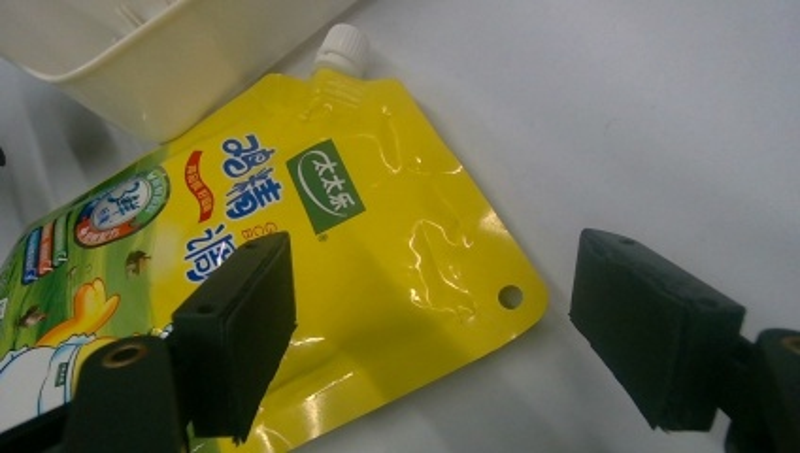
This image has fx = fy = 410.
What's the actual width across the white cap? (in millimetres)
18 mm
The pouch or the white cap, farther from camera?
(1) the pouch (2) the white cap
2
how far the pouch at (x=378, y=189) from the white cap at (x=336, y=42)
(1) 70 mm (2) 49 mm
1
